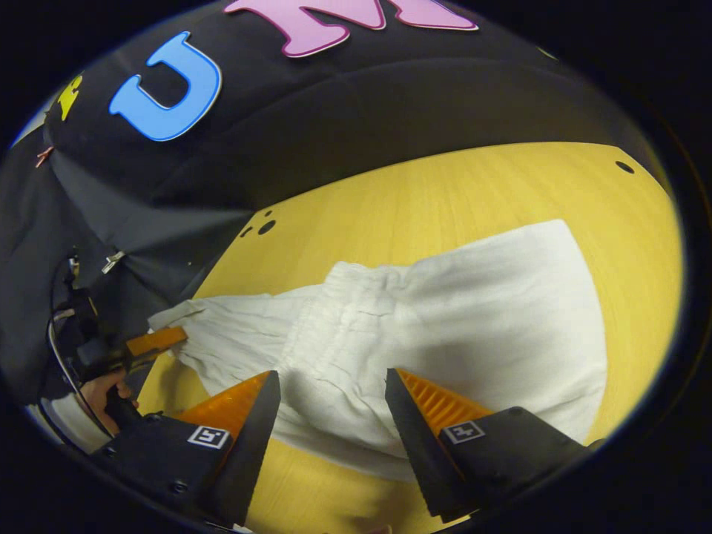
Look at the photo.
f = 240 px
> What's the depth to the point at <146, 251>?
58.9 cm.
> camera to the point at <509, 287> distance pls
17.0 cm.
> camera to the point at <245, 279> distance pls
43.3 cm.
> Depth estimate for the point at <307, 208>, please.
52.2 cm.
> How far does the point at <420, 186> lie from the point of view of this shot?
38.4 cm.
> camera to the point at <282, 99> distance pls
32.8 cm.
